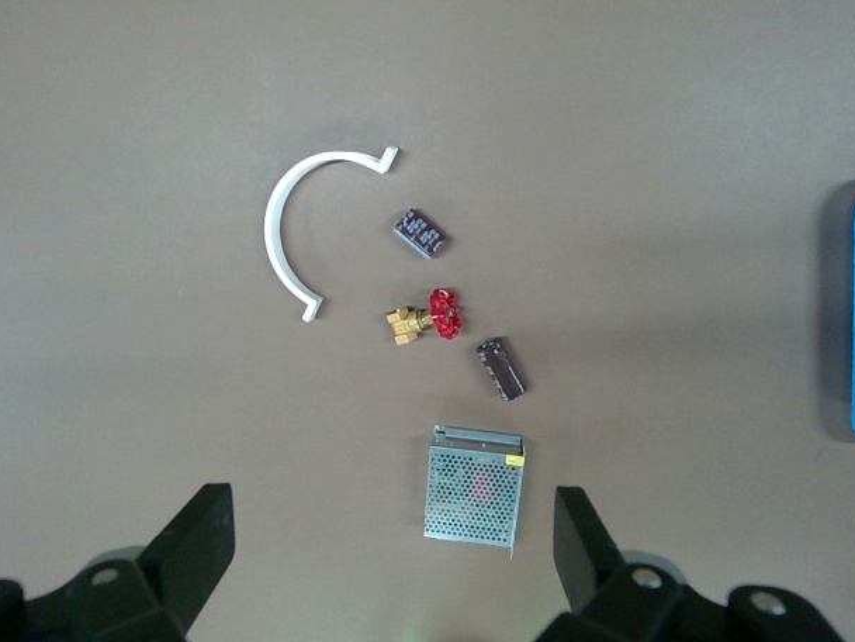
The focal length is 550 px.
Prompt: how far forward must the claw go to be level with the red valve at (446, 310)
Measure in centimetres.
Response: 38.0

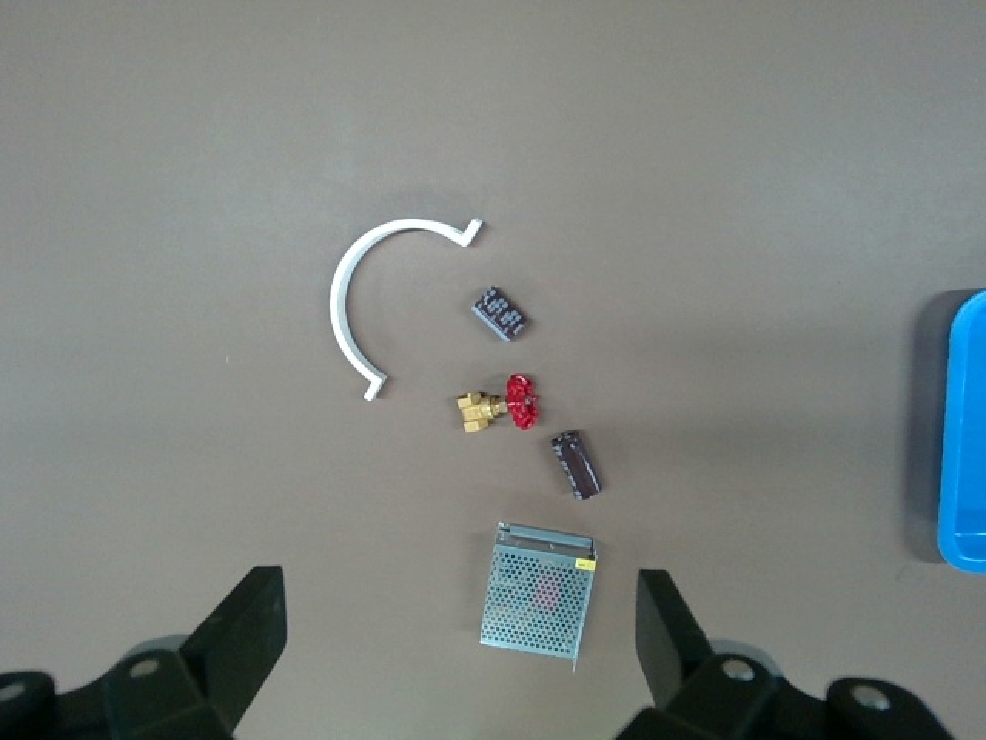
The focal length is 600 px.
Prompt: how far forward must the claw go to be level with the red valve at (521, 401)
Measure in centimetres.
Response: 38.5

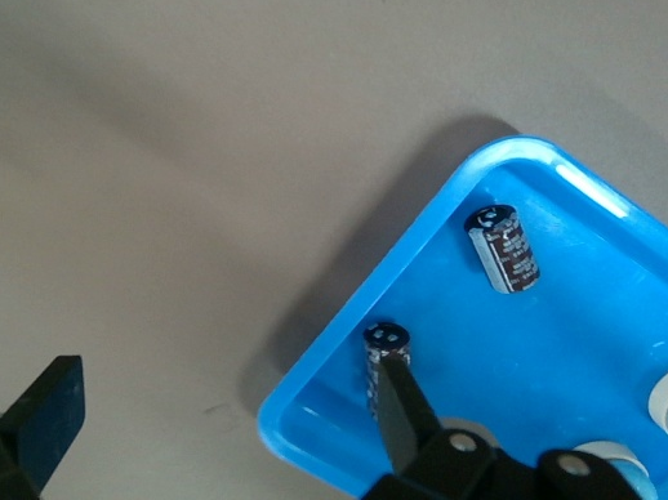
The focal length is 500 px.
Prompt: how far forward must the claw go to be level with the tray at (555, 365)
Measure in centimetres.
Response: 17.4

